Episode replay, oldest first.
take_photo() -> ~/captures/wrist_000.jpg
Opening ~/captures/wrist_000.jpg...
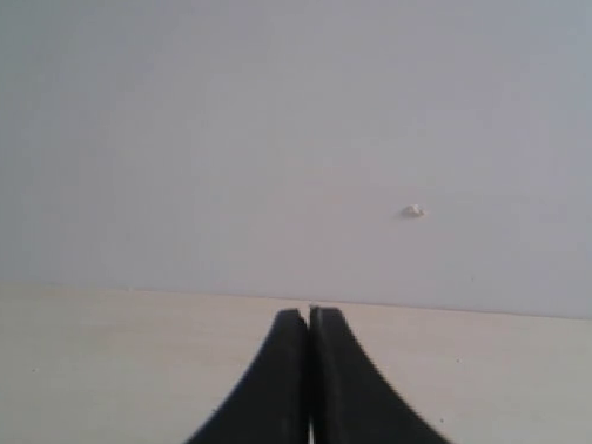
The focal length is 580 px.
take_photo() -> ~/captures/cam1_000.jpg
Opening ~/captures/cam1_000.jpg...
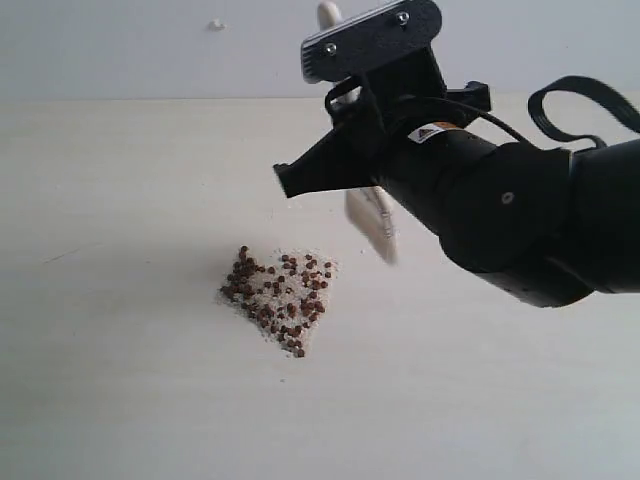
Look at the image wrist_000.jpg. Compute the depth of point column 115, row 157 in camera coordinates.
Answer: 62.4 centimetres.
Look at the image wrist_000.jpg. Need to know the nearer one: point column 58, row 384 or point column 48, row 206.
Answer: Point column 58, row 384.
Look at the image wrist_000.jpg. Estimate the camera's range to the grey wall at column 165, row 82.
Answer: 58.9 centimetres.
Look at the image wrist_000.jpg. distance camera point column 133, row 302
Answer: 67.6 centimetres.
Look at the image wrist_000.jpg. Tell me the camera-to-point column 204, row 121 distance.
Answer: 60.6 centimetres.
